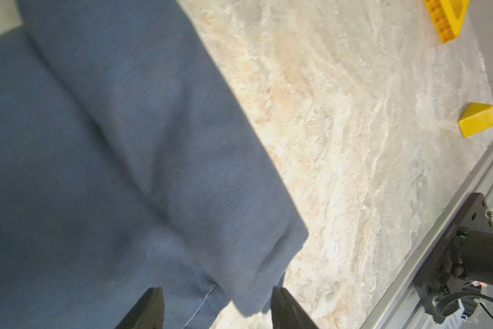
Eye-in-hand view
How far left/right, up/down and in/out from the fingertips is the thick roll at (170, 138) in cm? Format: JSON Count right and down and forward as positive. Answer: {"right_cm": -3, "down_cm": -4, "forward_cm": 6}
